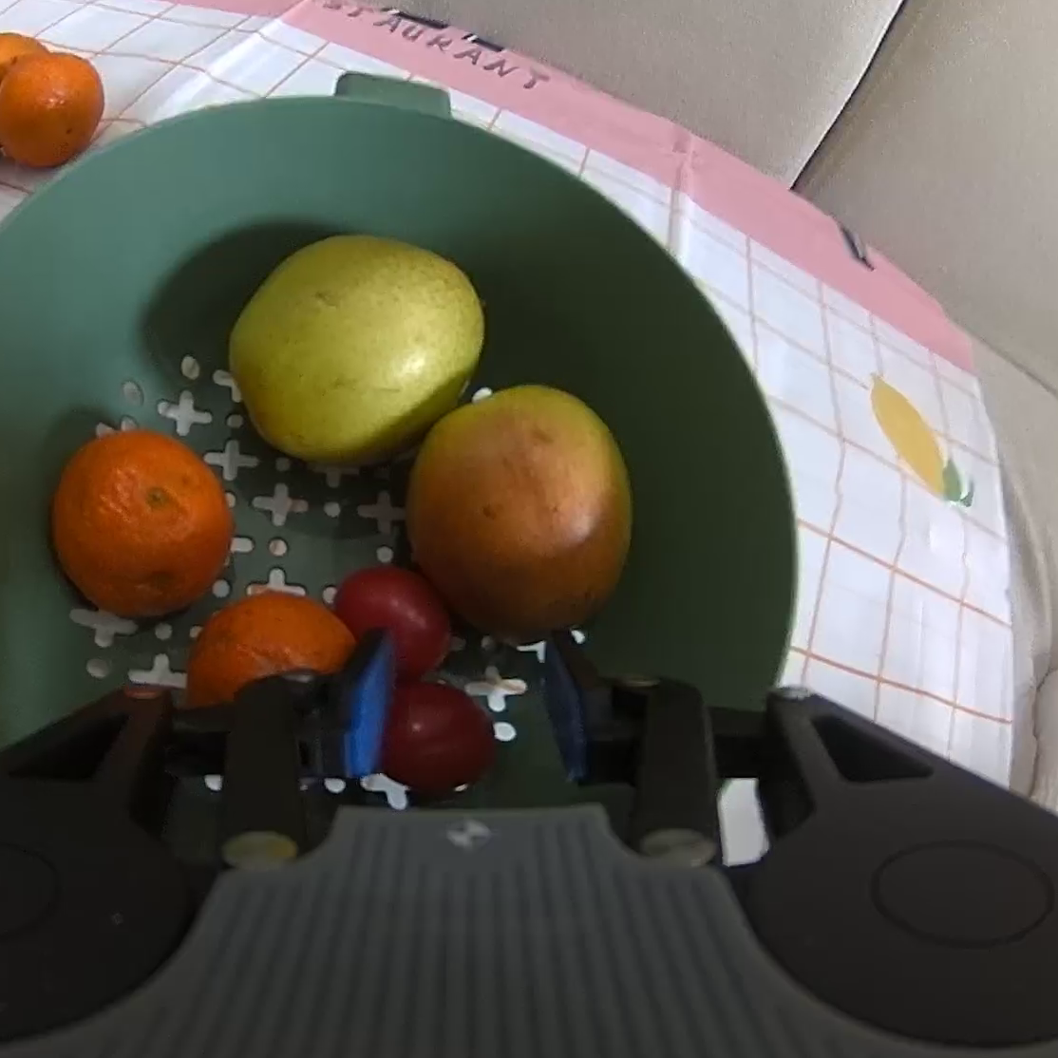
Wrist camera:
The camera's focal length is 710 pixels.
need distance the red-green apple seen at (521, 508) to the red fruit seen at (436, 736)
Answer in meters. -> Somewhere around 0.060m.
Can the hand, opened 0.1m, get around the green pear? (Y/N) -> Y.
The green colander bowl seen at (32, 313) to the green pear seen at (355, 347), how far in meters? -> Roughly 0.082m in a straight line.
